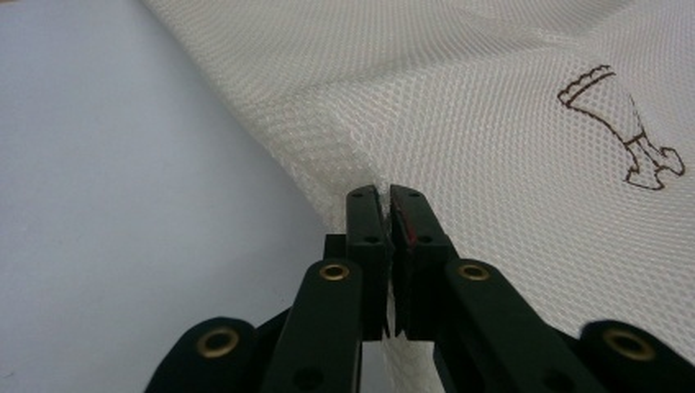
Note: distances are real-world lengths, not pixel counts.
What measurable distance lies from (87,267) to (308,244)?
0.090 metres

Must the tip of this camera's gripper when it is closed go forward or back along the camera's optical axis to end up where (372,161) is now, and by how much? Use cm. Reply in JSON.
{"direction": "forward", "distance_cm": 2.8}

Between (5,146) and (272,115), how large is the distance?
13.4cm

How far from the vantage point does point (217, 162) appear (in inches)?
6.83

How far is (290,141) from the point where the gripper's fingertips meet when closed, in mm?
51

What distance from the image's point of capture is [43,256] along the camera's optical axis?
144mm

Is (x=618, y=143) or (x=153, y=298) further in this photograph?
(x=618, y=143)

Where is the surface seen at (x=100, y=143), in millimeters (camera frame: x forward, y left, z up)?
(173, 121, 26)

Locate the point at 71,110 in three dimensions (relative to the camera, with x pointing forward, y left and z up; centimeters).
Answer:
(18.1, 14.2, 4.4)

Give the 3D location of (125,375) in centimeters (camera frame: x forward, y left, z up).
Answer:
(12.6, 7.9, -6.4)

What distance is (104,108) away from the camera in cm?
18.3

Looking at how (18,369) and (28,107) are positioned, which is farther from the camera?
(28,107)

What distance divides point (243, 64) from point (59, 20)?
127 millimetres

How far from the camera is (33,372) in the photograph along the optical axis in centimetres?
12.4

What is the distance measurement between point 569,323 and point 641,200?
0.096 m

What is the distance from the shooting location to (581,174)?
0.604 feet

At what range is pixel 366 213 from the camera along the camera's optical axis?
3.63 inches

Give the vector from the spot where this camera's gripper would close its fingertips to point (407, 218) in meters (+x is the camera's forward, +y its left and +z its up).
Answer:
(-0.024, -0.005, 0.002)

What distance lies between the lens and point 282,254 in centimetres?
15.3

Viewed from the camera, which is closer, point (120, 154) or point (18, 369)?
point (18, 369)

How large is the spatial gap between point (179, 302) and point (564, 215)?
0.581 ft

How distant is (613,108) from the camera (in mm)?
198

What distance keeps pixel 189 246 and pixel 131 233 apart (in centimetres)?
2.6

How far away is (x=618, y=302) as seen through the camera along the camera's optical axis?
144 millimetres

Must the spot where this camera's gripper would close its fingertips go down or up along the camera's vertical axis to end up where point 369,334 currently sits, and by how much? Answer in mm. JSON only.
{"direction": "down", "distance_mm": 24}
